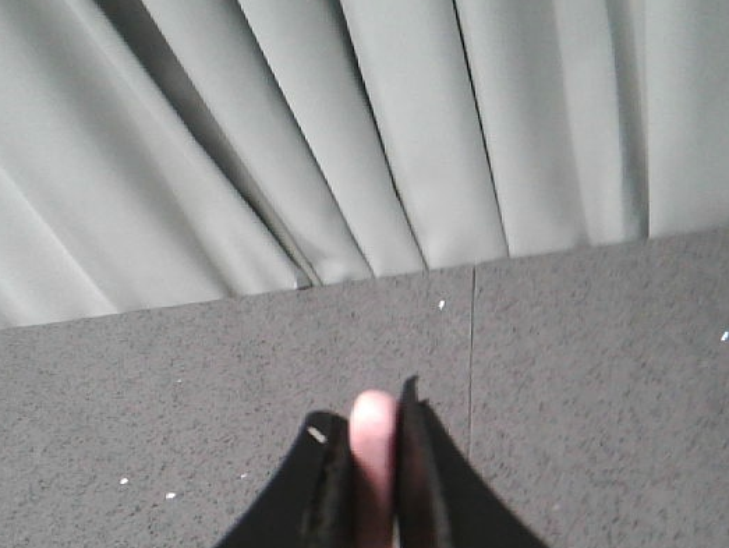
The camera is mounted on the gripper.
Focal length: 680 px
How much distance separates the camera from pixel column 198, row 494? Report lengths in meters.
0.471 meters
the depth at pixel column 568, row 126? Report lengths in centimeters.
51.0 centimeters
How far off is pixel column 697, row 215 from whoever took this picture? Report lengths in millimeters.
533 millimeters
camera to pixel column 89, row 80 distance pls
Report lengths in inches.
21.1 inches
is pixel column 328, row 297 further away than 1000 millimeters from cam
No
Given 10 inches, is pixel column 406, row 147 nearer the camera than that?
No
